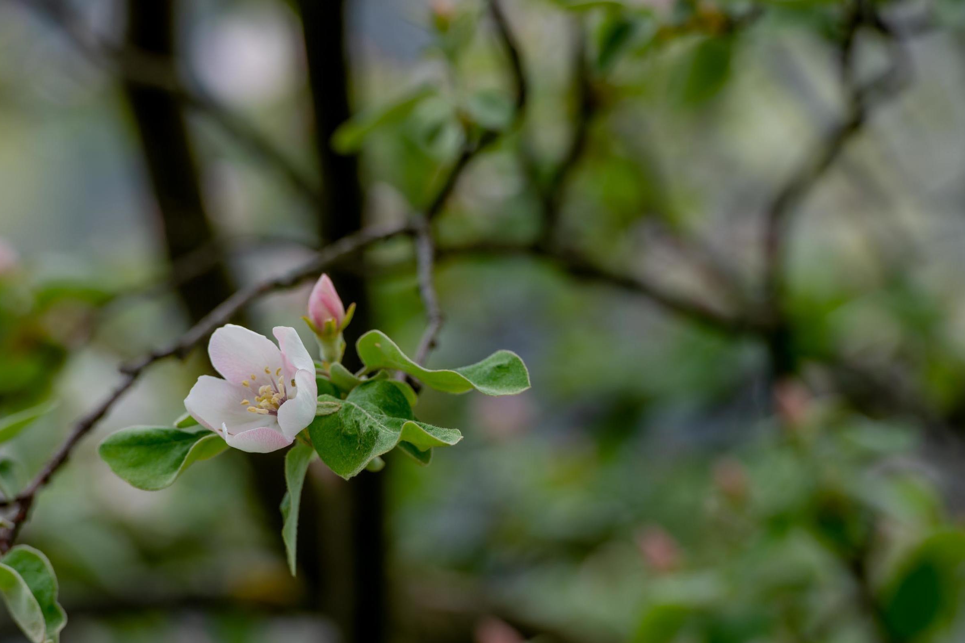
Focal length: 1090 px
The estimated width of the white blossom flower located at (256, 389) is 3.7 centimetres.
Judging true size, the larger of the small green leaflet located at (448, 380) and the cluster of leaves located at (334, 426) is the cluster of leaves.
The estimated distance from the brown branch located at (180, 351) to the cluster of leaves located at (334, 426) is 7.0 centimetres.
